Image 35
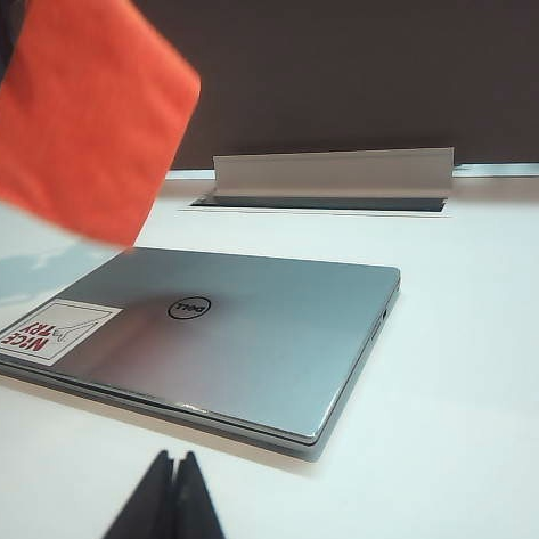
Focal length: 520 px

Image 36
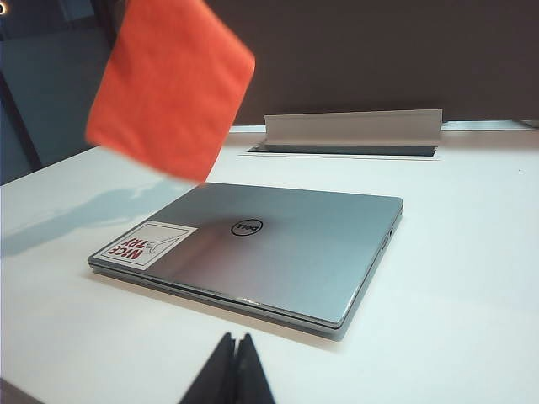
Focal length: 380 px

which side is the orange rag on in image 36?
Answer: left
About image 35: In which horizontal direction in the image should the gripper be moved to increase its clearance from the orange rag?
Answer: right
